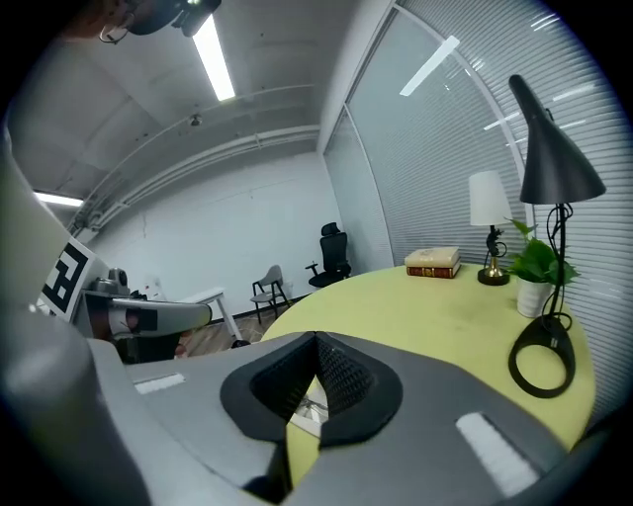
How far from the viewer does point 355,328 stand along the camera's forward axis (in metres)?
0.415

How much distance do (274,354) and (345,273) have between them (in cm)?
208.0

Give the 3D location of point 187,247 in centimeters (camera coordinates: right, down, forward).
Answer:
(-237.4, -12.2, 226.4)

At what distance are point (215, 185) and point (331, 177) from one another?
211.0cm

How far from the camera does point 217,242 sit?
2.352 metres

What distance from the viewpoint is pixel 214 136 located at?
1.941m

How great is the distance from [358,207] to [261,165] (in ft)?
6.324

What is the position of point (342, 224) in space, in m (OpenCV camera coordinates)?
(0.451, -0.496, 2.481)

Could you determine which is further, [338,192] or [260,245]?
[260,245]

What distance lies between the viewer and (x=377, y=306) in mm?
496

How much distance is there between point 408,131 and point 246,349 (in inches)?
50.00

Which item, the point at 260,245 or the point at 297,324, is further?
the point at 260,245

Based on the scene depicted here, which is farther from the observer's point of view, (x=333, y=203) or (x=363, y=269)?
(x=333, y=203)

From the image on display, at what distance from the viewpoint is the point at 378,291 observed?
619 mm

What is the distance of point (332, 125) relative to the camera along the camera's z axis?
158.8cm

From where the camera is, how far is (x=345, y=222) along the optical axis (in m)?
2.324

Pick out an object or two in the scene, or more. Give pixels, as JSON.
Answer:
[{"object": "case", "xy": [314, 408]}]

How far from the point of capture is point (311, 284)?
2.138m
